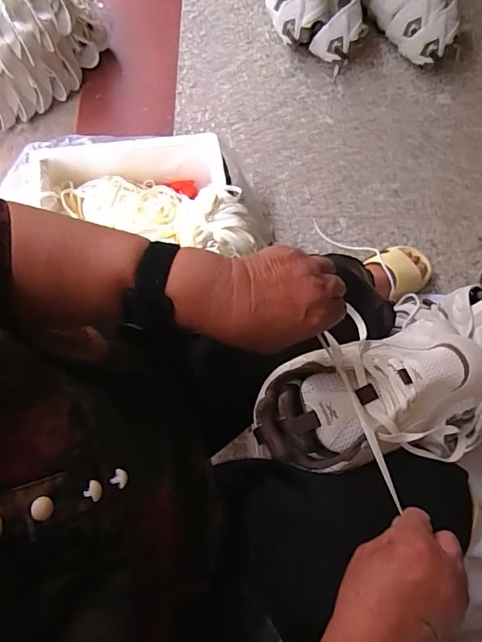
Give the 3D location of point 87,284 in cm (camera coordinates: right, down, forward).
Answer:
(-10.5, -2.5, 31.4)

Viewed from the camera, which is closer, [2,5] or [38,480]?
[38,480]

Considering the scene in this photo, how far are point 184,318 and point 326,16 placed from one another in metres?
0.988

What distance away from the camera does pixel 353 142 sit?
40.75 inches

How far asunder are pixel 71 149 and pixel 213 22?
1.871ft

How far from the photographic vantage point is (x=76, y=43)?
104.1 centimetres

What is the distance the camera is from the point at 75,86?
1082 mm

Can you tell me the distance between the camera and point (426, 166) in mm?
1022

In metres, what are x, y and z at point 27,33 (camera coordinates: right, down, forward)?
(-0.433, -0.581, 0.944)

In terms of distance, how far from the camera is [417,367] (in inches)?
16.71

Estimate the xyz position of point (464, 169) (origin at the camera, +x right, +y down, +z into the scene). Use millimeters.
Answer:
(502, -337, 1027)

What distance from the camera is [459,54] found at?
1092mm

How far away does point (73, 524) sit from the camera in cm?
22.4

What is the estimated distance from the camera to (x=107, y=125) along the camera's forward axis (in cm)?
106.6

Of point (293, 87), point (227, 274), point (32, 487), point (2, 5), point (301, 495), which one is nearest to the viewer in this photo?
point (32, 487)

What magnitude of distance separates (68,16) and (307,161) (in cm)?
57.5

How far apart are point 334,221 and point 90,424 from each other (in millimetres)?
840

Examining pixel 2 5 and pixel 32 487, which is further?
pixel 2 5

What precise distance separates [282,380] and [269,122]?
2.618 ft

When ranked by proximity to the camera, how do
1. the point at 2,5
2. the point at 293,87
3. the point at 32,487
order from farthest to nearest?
the point at 293,87 > the point at 2,5 > the point at 32,487

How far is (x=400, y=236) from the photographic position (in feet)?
3.198

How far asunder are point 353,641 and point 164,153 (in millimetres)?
794
